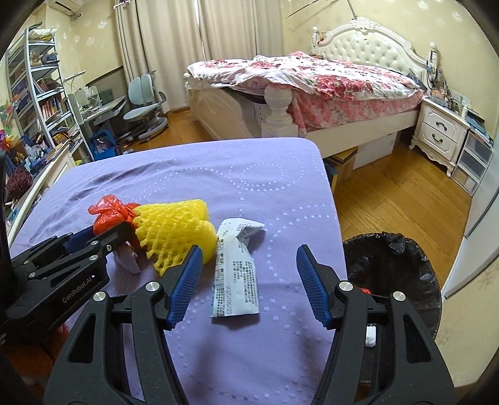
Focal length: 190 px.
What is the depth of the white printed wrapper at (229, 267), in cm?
15.3
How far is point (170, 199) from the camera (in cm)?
23.9
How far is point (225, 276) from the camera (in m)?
0.137
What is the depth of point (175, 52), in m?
1.860
